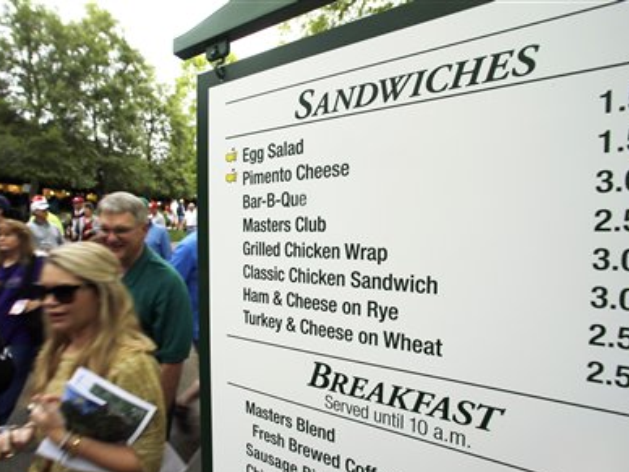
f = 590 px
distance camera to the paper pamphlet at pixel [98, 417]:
126.3 cm
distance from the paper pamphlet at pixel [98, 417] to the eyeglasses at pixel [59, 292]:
37.9 cm
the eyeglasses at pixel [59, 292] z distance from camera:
148.2 cm
